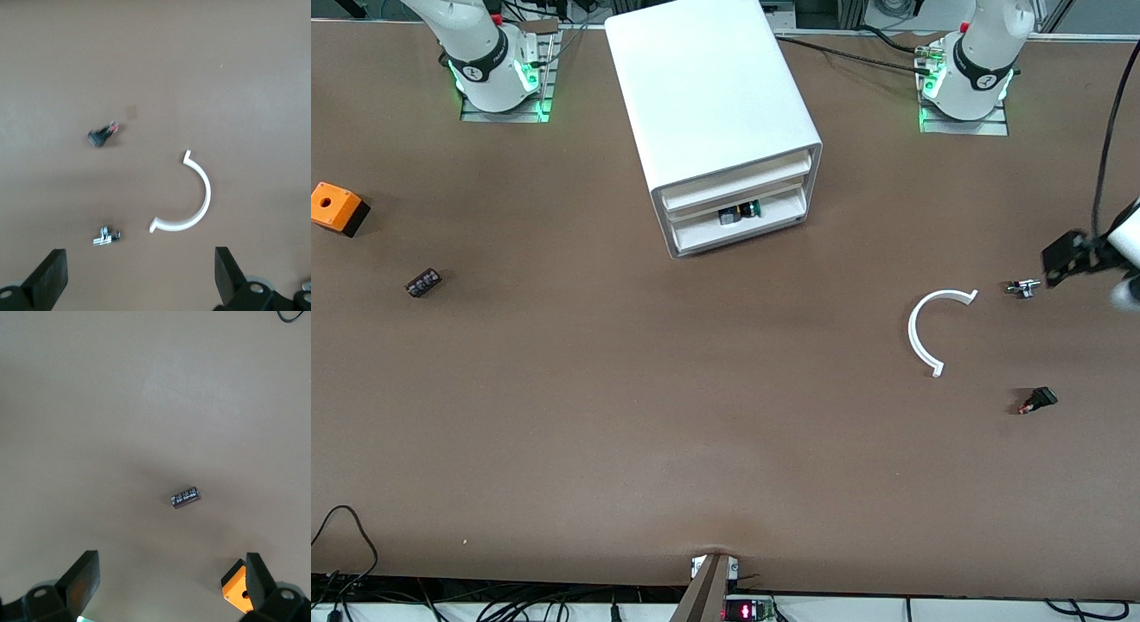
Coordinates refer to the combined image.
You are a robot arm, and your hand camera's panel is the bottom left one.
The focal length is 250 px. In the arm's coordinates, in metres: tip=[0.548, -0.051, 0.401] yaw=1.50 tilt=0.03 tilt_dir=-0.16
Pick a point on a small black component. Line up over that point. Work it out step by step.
Small black component: at (186, 497)
Where the gripper would land: (185, 468)
Gap right in the picture ≈ 0.001 m
Gap up in the picture ≈ -0.062 m
Picture right, in the arm's axes = (cos(yaw), sin(yaw)) = (cos(1.50), sin(1.50)) = (0.071, 0.997)
Picture up, in the arm's axes = (-sin(yaw), cos(yaw)) = (-0.997, 0.071)
Move = gap right × picture right + gap up × picture up = 0.001 × (0.071, 0.997) + (-0.062) × (-0.997, 0.071) = (0.062, -0.003) m
Goal = tip + move = (0.548, -0.051) + (0.062, -0.003) = (0.610, -0.054) m
Distance to move = √(0.062² + (-0.003)²) = 0.062 m
Lined up already (within 0.02 m)? 0.062 ≥ 0.02, so no
